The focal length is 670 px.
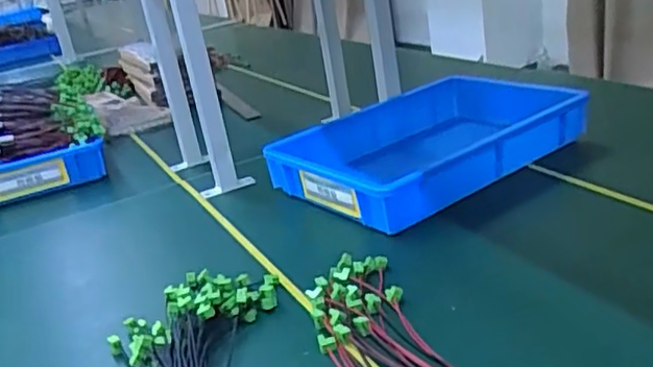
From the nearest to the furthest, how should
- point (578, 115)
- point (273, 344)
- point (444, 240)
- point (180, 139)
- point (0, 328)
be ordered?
point (273, 344) → point (0, 328) → point (444, 240) → point (578, 115) → point (180, 139)

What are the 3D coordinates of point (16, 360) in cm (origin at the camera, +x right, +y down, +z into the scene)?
(-31.8, 18.1, 68.6)

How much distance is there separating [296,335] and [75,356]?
0.227 m

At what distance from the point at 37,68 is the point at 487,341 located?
185.4cm

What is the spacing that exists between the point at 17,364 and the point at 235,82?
1105 mm

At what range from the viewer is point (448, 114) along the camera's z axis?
1.156 metres

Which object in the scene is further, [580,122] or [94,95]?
[94,95]

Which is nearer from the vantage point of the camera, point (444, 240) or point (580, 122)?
point (444, 240)

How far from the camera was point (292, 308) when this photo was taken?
715mm

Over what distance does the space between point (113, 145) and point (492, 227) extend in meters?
0.817

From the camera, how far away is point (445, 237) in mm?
839

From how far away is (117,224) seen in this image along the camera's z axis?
100.6 centimetres

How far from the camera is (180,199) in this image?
1.035 metres

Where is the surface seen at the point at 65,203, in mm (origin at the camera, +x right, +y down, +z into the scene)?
(-439, 34, 1125)

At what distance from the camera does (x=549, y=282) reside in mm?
688

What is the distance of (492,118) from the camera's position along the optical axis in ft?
3.656

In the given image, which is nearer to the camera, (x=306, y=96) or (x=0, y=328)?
(x=0, y=328)

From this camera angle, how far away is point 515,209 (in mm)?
852

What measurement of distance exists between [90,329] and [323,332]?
0.267 meters

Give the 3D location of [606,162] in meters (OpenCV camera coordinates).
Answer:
(0.411, -0.031, 0.982)

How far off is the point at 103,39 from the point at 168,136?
3.989 feet

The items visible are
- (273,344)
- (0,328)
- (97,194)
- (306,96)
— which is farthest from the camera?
(306,96)

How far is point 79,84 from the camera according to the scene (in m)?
1.605
